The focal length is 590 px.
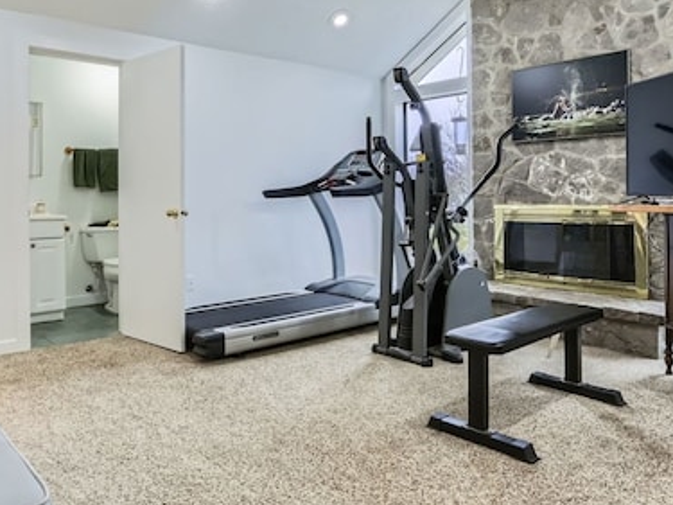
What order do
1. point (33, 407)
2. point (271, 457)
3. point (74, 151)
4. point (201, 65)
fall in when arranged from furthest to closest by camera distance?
point (74, 151) → point (201, 65) → point (33, 407) → point (271, 457)

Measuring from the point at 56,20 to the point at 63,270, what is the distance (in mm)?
2188

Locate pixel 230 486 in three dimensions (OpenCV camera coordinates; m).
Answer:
(-0.38, 0.82, 2.15)

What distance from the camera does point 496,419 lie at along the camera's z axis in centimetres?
284

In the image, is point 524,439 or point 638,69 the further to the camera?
point 638,69

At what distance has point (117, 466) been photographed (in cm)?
227

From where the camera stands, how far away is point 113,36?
4.12 meters

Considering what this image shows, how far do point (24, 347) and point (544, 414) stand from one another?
124 inches

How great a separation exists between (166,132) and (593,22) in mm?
3247

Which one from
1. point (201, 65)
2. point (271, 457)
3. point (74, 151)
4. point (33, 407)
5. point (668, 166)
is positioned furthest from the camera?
point (74, 151)

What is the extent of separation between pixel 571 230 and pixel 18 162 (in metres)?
3.97

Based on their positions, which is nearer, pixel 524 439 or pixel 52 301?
pixel 524 439

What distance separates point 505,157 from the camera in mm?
5066

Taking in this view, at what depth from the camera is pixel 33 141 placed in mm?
5283

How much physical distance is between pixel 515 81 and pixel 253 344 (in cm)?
298

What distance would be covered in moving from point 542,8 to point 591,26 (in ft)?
1.39

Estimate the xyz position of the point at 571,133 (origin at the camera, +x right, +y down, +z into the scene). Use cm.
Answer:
(176, -91, 464)

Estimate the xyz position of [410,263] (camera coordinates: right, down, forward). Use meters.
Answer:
(0.49, 0.06, 4.15)

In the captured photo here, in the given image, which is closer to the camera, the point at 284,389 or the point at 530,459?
the point at 530,459

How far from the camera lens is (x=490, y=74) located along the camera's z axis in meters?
5.08

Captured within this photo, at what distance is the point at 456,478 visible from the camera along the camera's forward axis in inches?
89.2

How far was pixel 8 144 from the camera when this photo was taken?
3662 millimetres

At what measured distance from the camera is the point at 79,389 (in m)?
3.13
